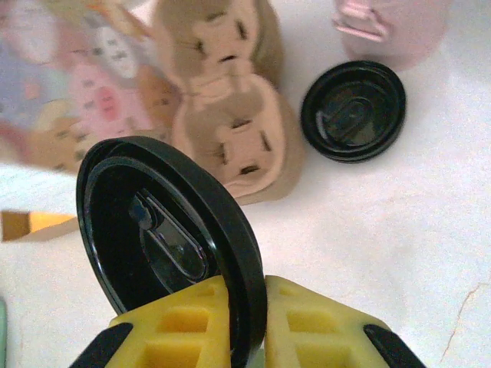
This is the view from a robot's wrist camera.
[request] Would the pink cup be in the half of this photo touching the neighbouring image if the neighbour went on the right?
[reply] yes
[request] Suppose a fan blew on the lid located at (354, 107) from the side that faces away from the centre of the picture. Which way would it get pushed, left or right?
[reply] left
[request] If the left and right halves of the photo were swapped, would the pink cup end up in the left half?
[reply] yes
